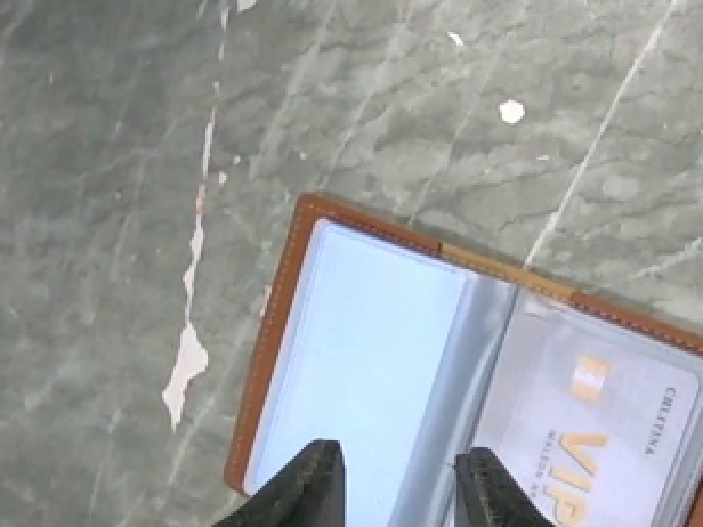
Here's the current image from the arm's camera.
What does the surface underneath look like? It is grey-green with a marble-like pattern, pale streaks and chipped white patches.
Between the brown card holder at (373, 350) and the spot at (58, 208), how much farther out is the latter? 10.8 cm.
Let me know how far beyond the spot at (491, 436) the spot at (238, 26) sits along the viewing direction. 7.8 cm.
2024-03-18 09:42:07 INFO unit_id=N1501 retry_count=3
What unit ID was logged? N1501
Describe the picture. An open brown card holder with clear plastic sleeves and a VIP card inside lies on a worn, marbled grey-green surface, with dark gripper fingers at the bottom edge.
